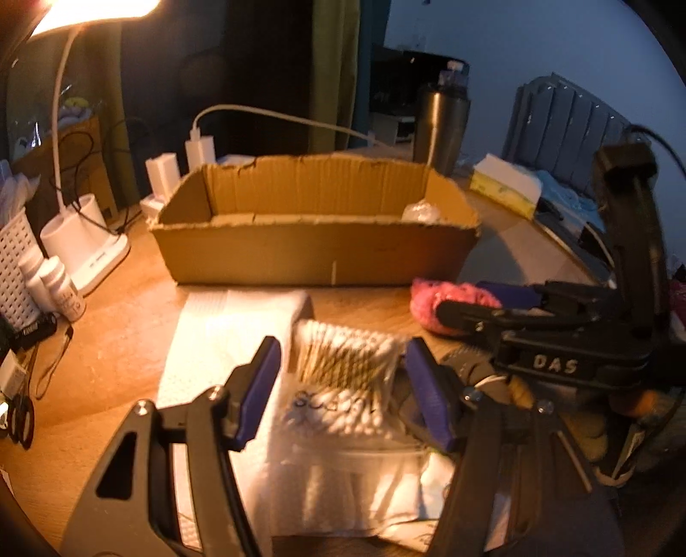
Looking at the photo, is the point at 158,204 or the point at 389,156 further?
the point at 389,156

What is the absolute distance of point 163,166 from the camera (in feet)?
0.764

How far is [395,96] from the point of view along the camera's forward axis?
1.401 meters

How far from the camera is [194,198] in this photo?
0.760 ft

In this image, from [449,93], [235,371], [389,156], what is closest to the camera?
[235,371]

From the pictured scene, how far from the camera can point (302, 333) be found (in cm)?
14.5

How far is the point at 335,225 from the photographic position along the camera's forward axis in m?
0.164

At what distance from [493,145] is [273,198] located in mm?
2051

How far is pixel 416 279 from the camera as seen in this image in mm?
211

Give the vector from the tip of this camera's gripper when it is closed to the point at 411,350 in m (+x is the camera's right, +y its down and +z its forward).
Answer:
(0.032, -0.001, -0.017)

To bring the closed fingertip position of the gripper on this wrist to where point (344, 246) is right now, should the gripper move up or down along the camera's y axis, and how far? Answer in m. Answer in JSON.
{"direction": "up", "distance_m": 0.056}

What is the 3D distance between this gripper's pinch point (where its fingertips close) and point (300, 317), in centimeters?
6.1

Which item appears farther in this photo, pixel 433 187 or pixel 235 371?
pixel 433 187

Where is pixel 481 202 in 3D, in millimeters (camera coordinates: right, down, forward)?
(224, -120, 364)

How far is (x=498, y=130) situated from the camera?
1.499 m

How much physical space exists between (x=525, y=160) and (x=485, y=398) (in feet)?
7.112

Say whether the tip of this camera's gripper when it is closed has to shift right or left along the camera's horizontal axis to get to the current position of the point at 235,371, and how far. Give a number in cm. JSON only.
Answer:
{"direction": "left", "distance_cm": 4.0}

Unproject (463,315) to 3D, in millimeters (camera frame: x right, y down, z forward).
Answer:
(76, 23, 149)

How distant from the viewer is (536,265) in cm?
25.6

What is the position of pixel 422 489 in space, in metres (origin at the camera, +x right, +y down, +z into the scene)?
(0.038, 0.099, 0.088)

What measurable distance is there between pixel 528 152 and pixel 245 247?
2146 millimetres

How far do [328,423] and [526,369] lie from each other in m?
0.095

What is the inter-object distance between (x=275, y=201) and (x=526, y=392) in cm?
30.1

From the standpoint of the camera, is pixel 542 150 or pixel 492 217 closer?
pixel 492 217

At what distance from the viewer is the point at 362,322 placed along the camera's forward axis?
0.632 feet

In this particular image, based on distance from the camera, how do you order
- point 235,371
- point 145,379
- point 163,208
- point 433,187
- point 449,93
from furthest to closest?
1. point 449,93
2. point 433,187
3. point 163,208
4. point 145,379
5. point 235,371
